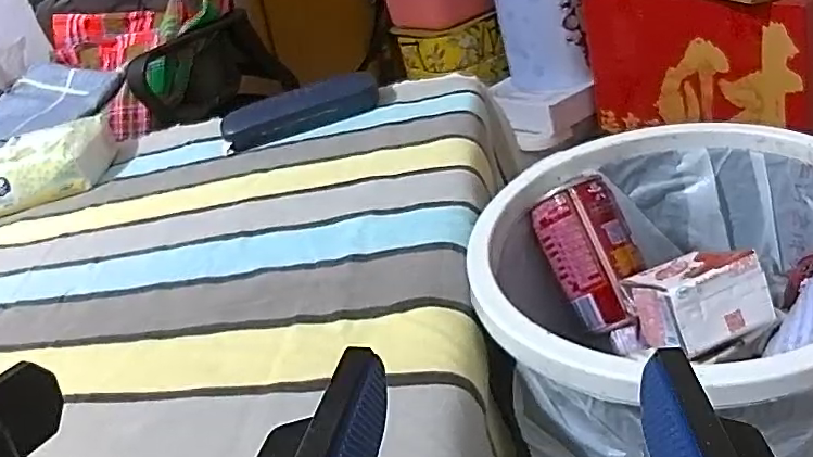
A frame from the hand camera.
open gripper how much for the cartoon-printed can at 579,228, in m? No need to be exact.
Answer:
0.05 m
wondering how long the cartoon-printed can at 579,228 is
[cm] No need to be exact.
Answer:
8 cm
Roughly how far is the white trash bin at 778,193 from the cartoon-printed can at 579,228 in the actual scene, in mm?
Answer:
146 mm
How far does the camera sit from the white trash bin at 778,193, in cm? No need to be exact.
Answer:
41 cm
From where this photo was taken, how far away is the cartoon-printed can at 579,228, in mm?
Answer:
364 mm
